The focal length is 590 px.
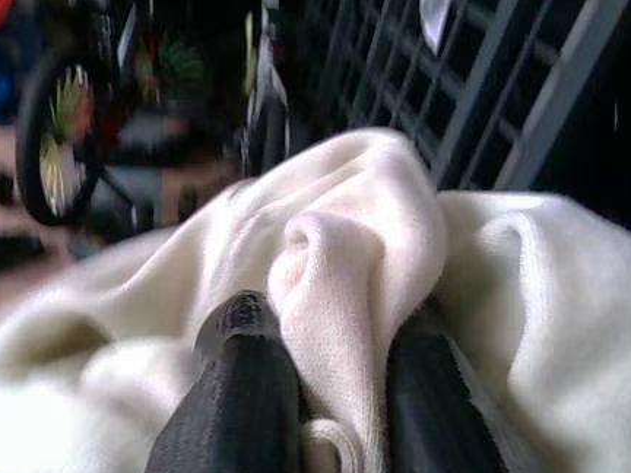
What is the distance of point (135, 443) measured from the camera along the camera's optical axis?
8.1 cm

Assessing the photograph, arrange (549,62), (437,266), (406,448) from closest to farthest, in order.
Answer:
(406,448) → (437,266) → (549,62)

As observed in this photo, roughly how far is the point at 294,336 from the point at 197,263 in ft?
0.165

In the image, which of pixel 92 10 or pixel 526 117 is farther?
pixel 92 10

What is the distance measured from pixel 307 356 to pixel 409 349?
1.3 cm

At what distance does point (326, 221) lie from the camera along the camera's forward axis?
0.084 metres

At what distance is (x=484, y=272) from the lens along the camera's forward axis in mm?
94

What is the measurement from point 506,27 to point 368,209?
3.330 ft

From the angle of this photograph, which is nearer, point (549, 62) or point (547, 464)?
point (547, 464)

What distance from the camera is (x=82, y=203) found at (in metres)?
1.366

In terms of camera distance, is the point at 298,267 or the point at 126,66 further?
the point at 126,66

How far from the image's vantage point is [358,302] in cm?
7.5

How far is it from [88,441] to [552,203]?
0.271 ft

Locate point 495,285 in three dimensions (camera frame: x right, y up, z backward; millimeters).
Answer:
(27, -7, -92)

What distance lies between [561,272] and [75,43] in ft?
4.341

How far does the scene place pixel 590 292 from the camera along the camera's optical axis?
8.7cm

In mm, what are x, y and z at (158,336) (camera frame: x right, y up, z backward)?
(-29, -18, -108)

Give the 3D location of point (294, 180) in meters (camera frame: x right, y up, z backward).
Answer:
(-0.005, 0.012, -0.123)

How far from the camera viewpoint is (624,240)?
0.095m

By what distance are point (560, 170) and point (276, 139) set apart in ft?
1.967

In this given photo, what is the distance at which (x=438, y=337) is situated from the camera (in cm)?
7.5

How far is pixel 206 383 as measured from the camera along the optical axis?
6.7 cm

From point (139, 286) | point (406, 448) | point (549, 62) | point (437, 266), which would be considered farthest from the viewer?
point (549, 62)
